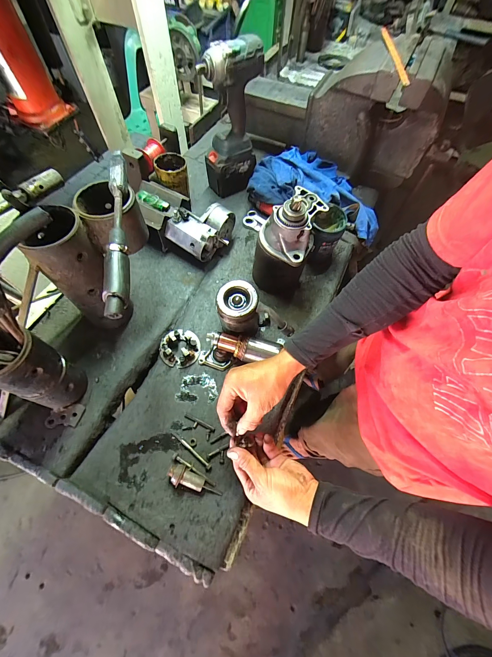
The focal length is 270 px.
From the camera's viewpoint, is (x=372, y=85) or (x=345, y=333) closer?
(x=345, y=333)

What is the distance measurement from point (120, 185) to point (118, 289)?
0.177 m

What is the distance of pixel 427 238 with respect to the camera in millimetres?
311

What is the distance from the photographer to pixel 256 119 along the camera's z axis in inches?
29.92

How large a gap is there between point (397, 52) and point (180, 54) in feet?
2.544

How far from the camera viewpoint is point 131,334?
55.7 centimetres

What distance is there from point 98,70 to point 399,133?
1.011 meters

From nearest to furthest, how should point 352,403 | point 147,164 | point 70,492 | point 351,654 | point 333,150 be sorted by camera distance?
point 70,492
point 352,403
point 147,164
point 333,150
point 351,654

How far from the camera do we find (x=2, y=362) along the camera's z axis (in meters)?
0.359

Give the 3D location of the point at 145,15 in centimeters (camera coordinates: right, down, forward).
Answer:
(-26.0, -81.0, 69.3)

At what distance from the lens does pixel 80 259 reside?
1.304 feet

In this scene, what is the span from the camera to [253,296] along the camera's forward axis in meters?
0.473

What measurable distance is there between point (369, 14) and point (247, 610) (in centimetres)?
257.5

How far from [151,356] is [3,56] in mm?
707

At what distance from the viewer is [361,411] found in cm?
46.8

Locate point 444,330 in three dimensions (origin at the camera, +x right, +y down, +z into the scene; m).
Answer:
(0.219, 0.002, 0.293)

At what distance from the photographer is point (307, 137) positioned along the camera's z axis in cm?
72.3

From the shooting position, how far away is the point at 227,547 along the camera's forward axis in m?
0.420

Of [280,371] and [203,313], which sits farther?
[203,313]

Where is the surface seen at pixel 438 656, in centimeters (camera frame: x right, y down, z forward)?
(66.9, 113.7, 92.7)

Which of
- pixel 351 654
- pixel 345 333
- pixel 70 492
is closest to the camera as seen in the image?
pixel 345 333

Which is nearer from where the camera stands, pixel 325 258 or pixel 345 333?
pixel 345 333

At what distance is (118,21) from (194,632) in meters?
1.997
